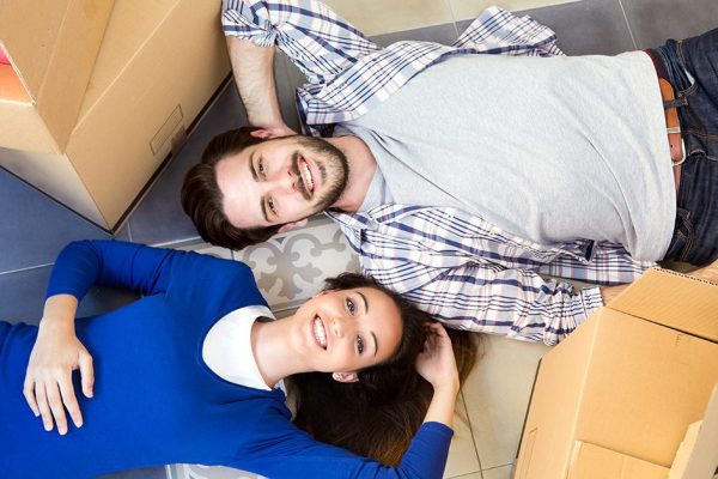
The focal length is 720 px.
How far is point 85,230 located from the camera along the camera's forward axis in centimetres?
159

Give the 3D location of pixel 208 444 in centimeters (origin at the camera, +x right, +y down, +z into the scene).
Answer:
(-27, 37, 129)

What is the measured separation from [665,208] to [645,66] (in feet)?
0.93

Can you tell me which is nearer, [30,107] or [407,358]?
[30,107]

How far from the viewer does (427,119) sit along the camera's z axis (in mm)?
1435

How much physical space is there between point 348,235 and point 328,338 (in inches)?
12.3

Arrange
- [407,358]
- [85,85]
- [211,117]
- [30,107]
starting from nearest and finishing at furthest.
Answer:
[30,107]
[85,85]
[407,358]
[211,117]

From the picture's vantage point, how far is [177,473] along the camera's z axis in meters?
1.49

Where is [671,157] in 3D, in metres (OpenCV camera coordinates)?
(0.62, -0.16, 1.42)

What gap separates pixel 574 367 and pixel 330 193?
21.6 inches

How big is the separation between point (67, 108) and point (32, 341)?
457 mm

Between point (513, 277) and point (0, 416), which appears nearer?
point (0, 416)

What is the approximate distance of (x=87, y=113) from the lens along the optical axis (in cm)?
116

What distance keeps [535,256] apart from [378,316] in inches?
16.2

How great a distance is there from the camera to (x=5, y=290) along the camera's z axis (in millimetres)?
1558

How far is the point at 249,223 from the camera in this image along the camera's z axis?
1.41m

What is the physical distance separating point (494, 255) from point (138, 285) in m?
0.72

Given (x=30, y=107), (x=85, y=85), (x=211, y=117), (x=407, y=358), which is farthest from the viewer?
(x=211, y=117)

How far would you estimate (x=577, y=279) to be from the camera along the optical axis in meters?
1.61

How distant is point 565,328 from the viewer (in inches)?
58.2

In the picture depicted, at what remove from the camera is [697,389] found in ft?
3.85

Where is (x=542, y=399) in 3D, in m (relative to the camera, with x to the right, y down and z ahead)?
(0.37, 0.32, 1.44)

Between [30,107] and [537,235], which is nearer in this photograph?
[30,107]
